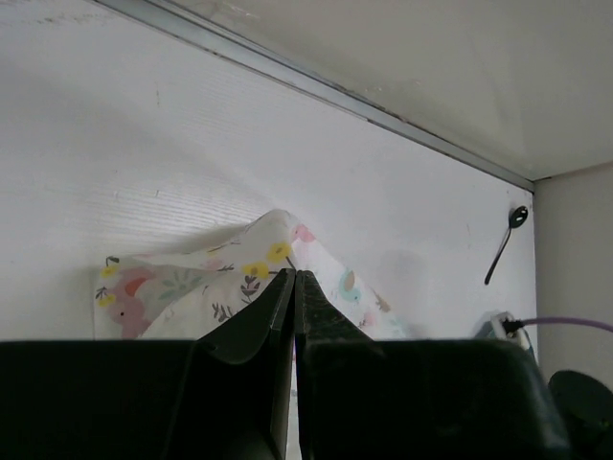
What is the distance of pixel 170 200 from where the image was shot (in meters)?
0.35

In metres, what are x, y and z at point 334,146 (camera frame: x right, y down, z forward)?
(0.033, -0.116, 0.488)

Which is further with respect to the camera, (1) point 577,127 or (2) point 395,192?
(1) point 577,127

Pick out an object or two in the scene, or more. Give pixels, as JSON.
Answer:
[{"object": "cloth", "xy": [192, 287]}]

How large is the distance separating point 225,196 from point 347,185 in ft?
0.57

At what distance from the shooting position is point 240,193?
400 millimetres

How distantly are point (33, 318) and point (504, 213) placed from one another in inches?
30.29

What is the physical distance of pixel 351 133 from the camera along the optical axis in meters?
0.51

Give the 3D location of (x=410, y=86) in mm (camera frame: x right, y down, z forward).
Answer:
(138, -202, 507)

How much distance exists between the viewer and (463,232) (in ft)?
2.13

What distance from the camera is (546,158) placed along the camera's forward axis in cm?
74.1

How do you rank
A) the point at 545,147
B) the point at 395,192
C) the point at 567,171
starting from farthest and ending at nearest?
the point at 567,171 → the point at 545,147 → the point at 395,192

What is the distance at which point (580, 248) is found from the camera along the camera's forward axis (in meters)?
0.80

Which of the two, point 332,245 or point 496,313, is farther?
point 496,313

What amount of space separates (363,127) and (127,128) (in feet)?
1.01

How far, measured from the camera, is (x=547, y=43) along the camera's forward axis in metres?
0.41

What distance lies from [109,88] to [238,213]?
0.537ft

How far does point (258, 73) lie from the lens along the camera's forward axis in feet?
1.41
